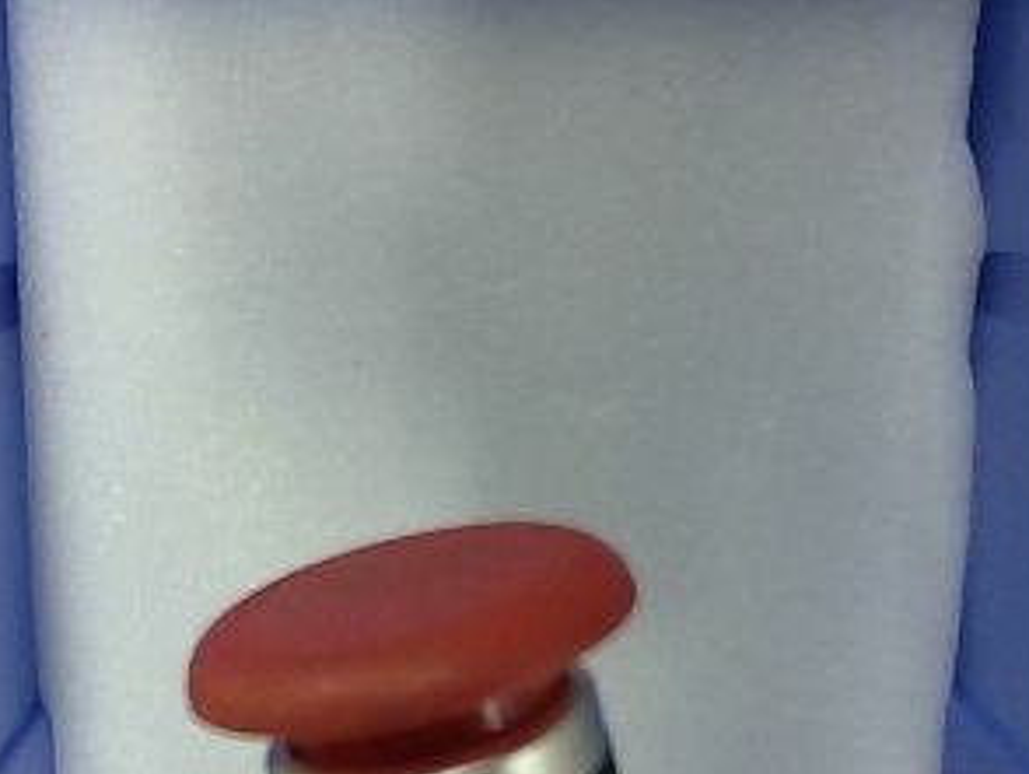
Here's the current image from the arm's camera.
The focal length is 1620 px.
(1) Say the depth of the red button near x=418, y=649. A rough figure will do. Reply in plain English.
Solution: Measured from the camera, the red button near x=418, y=649 is 15 cm away.
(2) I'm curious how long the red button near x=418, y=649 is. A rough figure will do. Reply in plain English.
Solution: At full length, the red button near x=418, y=649 measures close to 5 cm.
